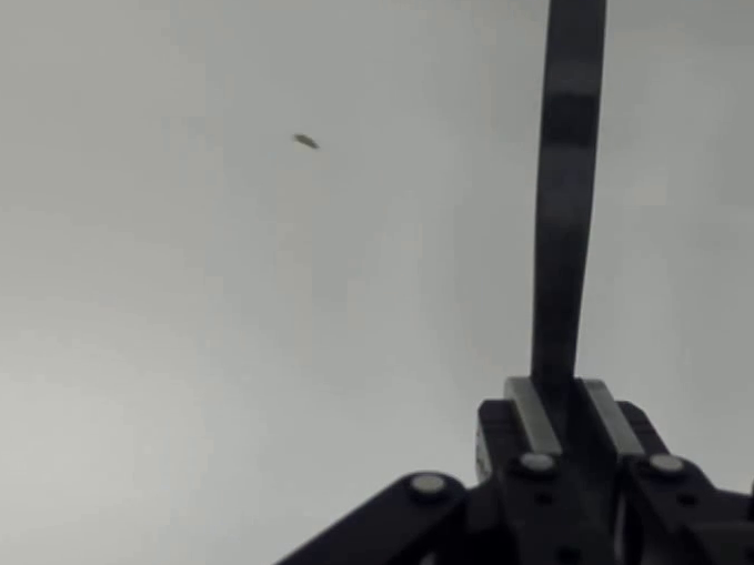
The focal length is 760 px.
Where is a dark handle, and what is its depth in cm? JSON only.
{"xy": [570, 162], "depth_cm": 14.9}
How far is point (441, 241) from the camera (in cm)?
23.1
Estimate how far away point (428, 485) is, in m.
0.12
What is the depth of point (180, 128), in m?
0.23
